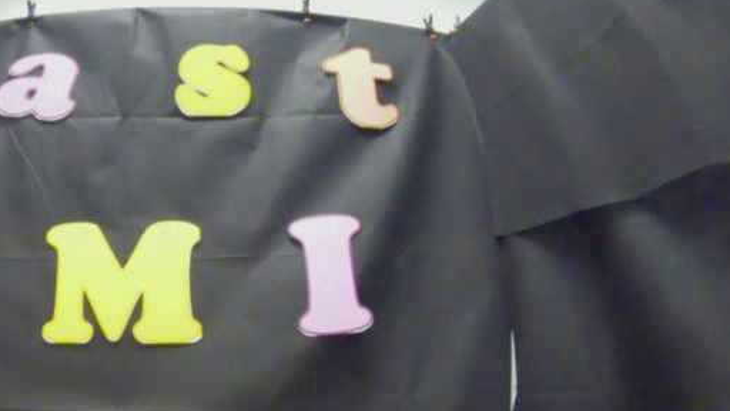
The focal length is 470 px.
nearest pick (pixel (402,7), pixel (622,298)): pixel (622,298)
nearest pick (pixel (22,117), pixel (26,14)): pixel (22,117)
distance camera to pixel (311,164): 112 centimetres
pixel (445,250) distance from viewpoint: 112 centimetres
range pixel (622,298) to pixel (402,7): 129 centimetres
